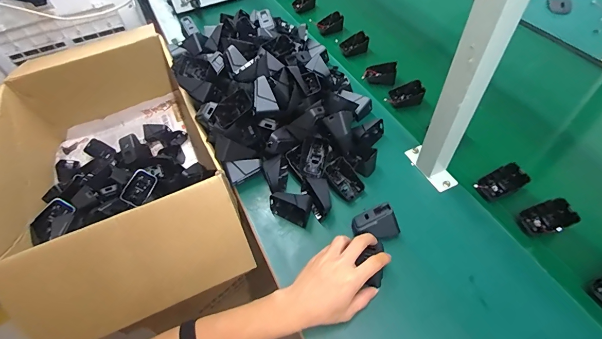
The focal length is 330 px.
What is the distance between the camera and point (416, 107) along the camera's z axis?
721mm

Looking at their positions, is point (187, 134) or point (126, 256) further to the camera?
point (187, 134)

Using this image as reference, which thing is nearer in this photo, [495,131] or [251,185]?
[251,185]

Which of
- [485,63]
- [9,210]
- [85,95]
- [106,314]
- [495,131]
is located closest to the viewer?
[485,63]

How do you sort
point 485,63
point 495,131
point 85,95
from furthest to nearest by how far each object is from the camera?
point 85,95
point 495,131
point 485,63

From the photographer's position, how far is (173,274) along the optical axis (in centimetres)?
50.3

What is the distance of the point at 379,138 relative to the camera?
654mm

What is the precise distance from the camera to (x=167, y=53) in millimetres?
765

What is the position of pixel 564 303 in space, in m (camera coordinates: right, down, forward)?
(0.364, 0.184, 0.451)

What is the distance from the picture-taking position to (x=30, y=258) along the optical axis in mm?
447

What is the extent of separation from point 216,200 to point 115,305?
20.5 cm

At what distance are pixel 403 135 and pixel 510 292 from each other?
31.6cm

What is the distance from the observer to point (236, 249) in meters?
0.540

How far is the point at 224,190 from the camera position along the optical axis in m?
0.532

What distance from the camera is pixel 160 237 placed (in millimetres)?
494

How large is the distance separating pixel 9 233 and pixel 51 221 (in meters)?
0.073

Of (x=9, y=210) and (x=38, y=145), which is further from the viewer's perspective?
(x=38, y=145)

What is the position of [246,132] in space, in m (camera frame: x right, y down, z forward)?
(-0.101, -0.069, 0.609)

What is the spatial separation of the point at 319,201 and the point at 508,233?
0.303m

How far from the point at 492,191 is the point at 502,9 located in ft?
1.059

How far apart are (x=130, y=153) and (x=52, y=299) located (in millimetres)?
378

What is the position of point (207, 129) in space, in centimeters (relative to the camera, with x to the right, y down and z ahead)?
(-17.4, -7.5, 60.9)

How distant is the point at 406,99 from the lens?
2.310 ft
